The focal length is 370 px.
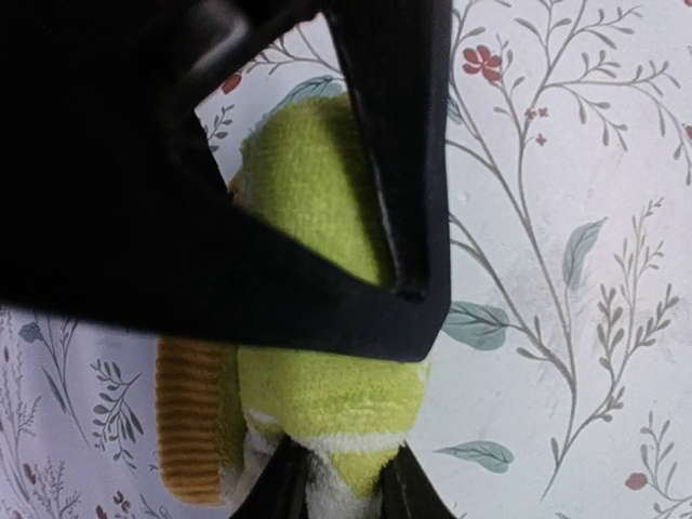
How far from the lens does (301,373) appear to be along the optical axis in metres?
0.071

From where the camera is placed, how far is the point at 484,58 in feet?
0.364

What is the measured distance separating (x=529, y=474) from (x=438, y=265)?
0.092 m

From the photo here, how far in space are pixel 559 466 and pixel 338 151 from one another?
121 millimetres

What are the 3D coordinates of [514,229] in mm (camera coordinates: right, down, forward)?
(53, -8, 106)

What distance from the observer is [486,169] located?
109 millimetres

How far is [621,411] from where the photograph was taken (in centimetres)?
9.3

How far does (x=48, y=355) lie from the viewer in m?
0.143

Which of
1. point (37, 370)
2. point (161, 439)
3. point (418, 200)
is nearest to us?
point (418, 200)

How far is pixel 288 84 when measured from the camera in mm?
125

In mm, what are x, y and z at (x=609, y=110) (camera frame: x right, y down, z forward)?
(94, -51, 101)

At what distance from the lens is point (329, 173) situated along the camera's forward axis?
0.067 meters

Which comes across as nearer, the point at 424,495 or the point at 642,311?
the point at 424,495

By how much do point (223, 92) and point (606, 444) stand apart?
192 mm

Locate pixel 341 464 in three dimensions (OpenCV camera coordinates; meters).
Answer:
(0.000, 0.045, 0.070)

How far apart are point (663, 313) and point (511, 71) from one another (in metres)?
0.099

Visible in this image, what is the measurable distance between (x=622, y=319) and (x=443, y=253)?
83 mm

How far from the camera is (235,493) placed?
9.9cm

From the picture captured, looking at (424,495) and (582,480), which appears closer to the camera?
(424,495)

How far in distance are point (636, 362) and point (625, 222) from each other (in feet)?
0.156

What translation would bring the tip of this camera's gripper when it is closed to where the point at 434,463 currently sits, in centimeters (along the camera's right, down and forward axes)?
(2.9, 1.7, 1.2)

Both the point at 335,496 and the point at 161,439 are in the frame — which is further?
the point at 161,439

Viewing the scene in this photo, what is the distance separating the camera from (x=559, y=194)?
10.4 centimetres

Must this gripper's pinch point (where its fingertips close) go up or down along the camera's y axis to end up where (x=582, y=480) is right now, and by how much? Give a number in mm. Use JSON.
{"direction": "down", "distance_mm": 28}

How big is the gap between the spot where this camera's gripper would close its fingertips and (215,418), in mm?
39

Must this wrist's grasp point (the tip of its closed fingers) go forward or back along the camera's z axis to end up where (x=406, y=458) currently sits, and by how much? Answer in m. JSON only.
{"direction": "back", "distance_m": 0.020}

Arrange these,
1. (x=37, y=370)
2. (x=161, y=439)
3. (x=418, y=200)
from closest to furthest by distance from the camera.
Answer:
1. (x=418, y=200)
2. (x=161, y=439)
3. (x=37, y=370)
